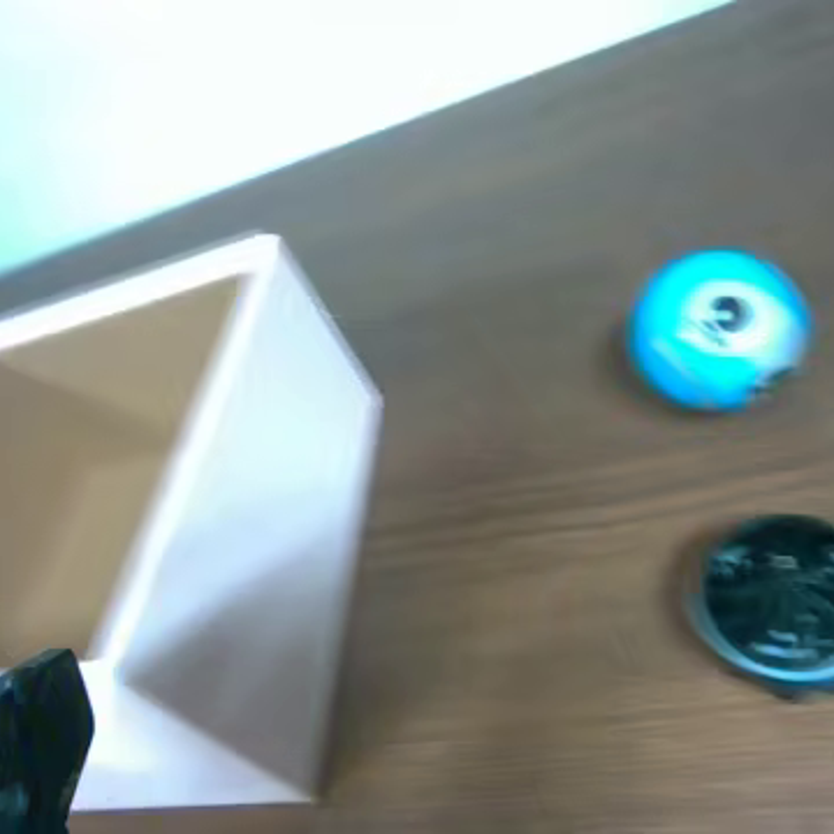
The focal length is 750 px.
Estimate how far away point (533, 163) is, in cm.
47.6
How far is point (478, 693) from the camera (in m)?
0.254
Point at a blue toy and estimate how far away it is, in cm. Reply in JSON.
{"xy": [719, 325], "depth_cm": 25.5}
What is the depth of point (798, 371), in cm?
29.2
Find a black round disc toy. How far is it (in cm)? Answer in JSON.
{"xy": [791, 594], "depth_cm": 21.0}
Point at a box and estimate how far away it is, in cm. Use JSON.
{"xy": [100, 478], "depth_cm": 41.9}
